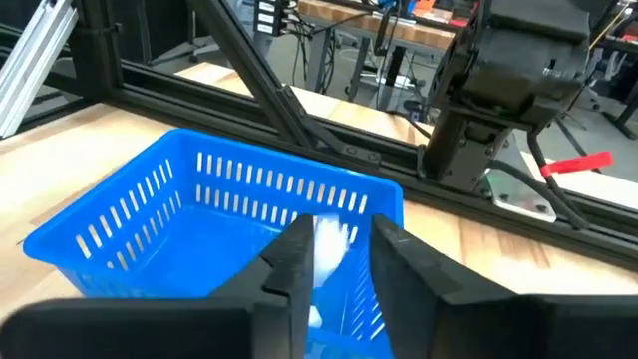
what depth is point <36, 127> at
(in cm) 28.2 centimeters
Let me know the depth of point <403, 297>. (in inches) 3.0 inches
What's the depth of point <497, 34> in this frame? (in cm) 20.3 centimeters
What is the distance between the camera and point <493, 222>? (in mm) 274 millimeters
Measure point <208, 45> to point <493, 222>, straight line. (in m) 3.255 meters
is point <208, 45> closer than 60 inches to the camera No
